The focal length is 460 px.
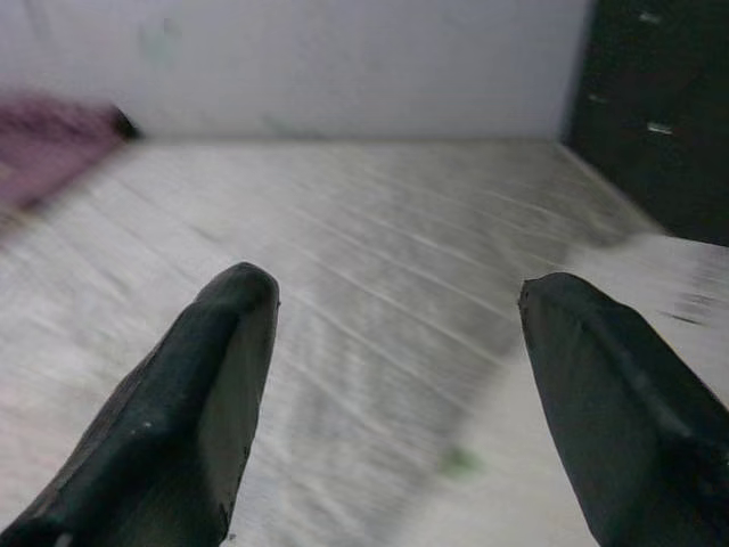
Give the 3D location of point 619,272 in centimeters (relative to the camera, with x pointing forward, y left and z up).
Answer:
(56.6, -31.4, -0.1)

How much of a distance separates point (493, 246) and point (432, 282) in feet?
0.54

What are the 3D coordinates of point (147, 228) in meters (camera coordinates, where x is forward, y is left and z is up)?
(0.912, 0.428, 0.087)

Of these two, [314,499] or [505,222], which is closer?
[314,499]

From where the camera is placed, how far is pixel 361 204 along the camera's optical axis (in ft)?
3.23

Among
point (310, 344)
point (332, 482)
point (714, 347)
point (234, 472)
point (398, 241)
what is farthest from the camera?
point (398, 241)

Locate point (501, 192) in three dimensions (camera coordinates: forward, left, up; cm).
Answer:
(103.3, -30.9, 17.9)

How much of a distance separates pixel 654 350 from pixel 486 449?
349 mm

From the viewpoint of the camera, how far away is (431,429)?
1.727ft

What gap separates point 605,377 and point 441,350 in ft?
1.88

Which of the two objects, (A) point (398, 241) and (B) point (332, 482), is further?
(A) point (398, 241)

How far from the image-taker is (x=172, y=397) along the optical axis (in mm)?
59

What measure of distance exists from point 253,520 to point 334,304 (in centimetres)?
33.3

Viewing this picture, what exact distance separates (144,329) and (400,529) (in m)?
0.45

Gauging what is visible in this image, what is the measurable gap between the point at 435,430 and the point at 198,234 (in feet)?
1.97

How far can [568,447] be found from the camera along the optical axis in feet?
0.27

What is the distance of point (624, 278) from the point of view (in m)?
0.55

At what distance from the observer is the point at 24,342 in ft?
2.14

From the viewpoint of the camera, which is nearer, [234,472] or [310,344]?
[234,472]

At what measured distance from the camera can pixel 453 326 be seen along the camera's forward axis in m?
0.67

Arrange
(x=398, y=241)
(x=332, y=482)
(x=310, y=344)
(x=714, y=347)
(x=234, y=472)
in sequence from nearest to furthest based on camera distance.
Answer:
(x=234, y=472) → (x=714, y=347) → (x=332, y=482) → (x=310, y=344) → (x=398, y=241)

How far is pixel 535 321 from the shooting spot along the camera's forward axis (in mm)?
98

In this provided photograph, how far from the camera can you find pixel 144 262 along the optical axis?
815mm
